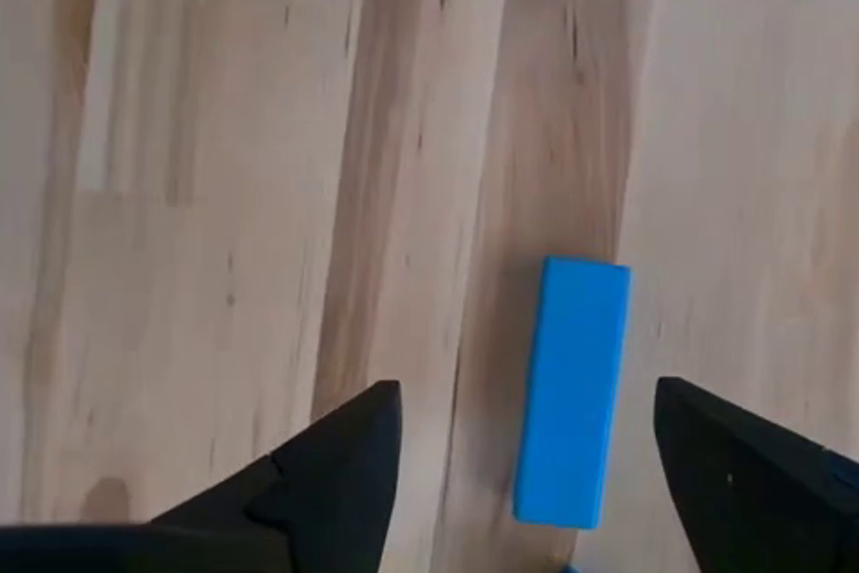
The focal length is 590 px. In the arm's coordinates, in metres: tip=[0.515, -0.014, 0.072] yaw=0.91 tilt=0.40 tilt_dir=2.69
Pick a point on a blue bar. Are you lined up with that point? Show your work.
Blue bar: pixel (573, 391)
Where the gripper would land: (533, 374)
Offset right in the image ≈ 0.011 m
Offset up in the image ≈ -0.005 m
Image right, in the arm's axes = (cos(yaw), sin(yaw)) = (cos(0.91), sin(0.91)) = (0.614, 0.790)
Image up, in the arm's axes = (-sin(yaw), cos(yaw)) = (-0.790, 0.614)
Move = offset right · image right + offset up · image up = 0.011 · (0.614, 0.790) + (-0.005) · (-0.790, 0.614) = (0.011, 0.006) m
Target = tip + move = (0.515, -0.014) + (0.011, 0.006) = (0.526, -0.008) m
Distance to move = √(0.011² + 0.006²) = 0.013 m
Lined up (within 0.02 m)? 0.013 < 0.02, so yes
